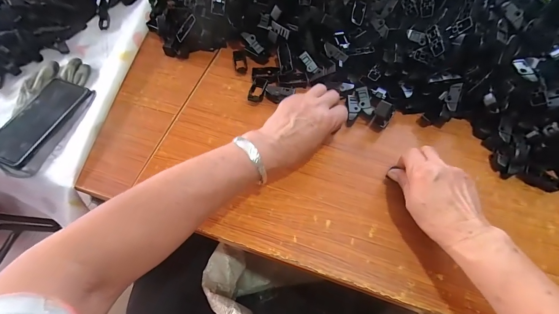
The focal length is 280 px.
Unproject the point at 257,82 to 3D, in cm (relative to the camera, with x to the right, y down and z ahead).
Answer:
(-3.8, -12.6, 47.1)

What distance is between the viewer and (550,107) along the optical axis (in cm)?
37.6

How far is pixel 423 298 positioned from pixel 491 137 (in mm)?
258

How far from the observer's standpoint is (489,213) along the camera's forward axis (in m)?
0.375

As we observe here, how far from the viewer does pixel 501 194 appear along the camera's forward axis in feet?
1.272

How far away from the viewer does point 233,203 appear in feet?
1.264

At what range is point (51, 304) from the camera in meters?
0.186

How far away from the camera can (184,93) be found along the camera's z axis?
1.572 feet

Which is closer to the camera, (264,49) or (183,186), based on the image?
(183,186)

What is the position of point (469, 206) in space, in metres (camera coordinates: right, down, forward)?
(0.204, 0.053, 0.297)

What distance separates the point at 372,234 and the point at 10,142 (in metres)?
0.534

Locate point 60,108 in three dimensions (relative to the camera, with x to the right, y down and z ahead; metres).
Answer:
(-0.351, -0.077, 0.444)

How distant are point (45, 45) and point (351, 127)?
59.3 centimetres

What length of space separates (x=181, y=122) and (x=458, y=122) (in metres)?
0.449

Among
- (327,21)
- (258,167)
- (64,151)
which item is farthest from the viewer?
(327,21)

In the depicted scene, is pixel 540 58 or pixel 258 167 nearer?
pixel 258 167

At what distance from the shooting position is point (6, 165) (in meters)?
0.404

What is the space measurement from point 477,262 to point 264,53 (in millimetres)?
438

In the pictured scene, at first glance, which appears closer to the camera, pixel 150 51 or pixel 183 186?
pixel 183 186

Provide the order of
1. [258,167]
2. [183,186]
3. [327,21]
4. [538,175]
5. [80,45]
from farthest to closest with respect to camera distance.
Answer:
1. [80,45]
2. [327,21]
3. [538,175]
4. [258,167]
5. [183,186]

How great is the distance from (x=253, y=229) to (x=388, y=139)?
9.79 inches

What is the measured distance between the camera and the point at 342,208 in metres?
0.381

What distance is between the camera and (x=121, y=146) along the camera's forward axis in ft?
1.408
